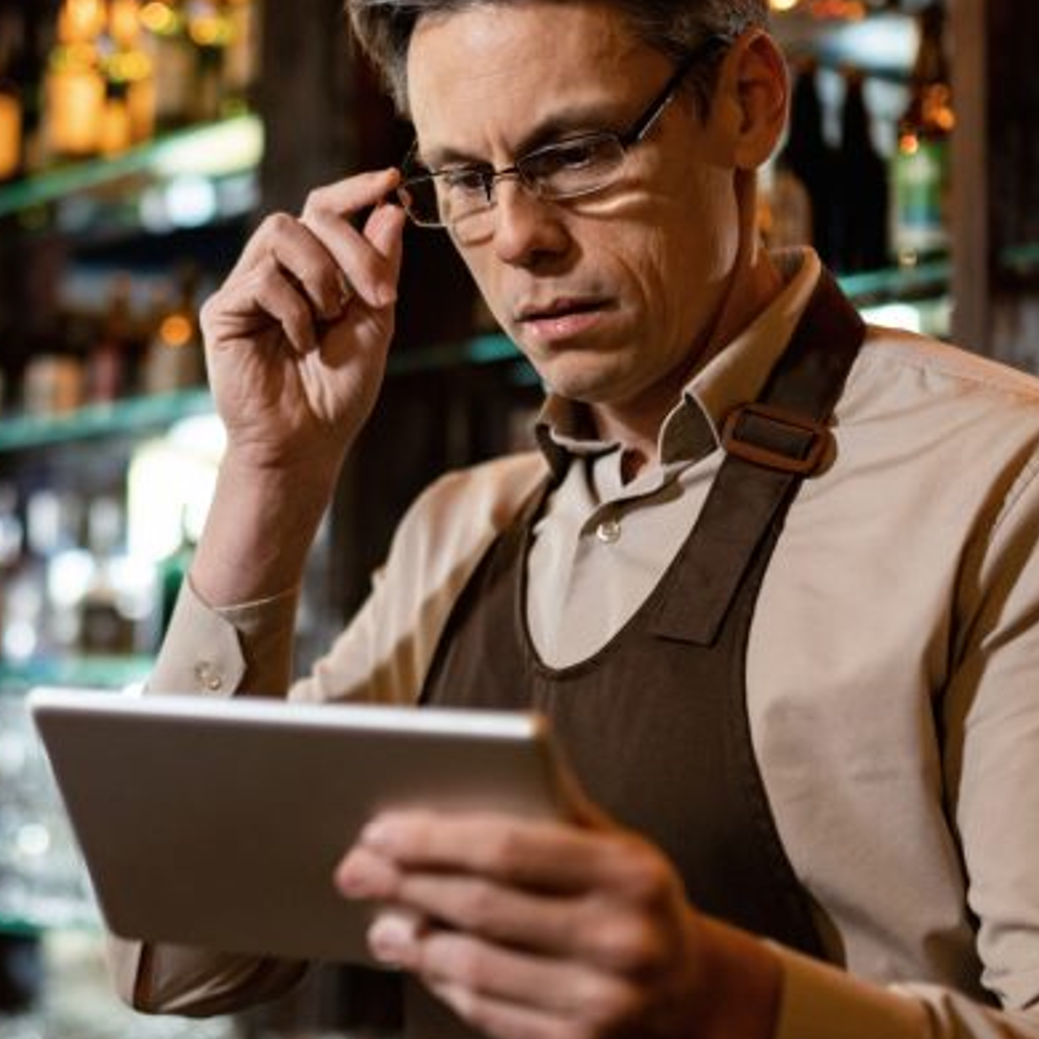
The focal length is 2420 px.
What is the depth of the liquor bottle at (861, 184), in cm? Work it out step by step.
Endpoints: (862, 75), (861, 272)
Actual size ≈ 24.4 cm
Size in pixels = √((862 - 861)² + (272 - 75)²) = 197 px
Depth = focal length × actual size / size in pixels = 2420 × 24.4 / 197 = 299.7 cm
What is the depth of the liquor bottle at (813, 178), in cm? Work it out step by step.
Endpoints: (811, 65), (835, 270)
Actual size ≈ 25.6 cm
Size in pixels = √((835 - 811)² + (270 - 65)²) = 206 px
Depth = focal length × actual size / size in pixels = 2420 × 25.6 / 206 = 300.7 cm
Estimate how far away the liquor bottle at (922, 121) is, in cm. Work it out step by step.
Endpoints: (930, 7), (914, 266)
Actual size ≈ 29.9 cm
Size in pixels = √((930 - 914)² + (266 - 7)²) = 259 px
Depth = focal length × actual size / size in pixels = 2420 × 29.9 / 259 = 279.4 cm
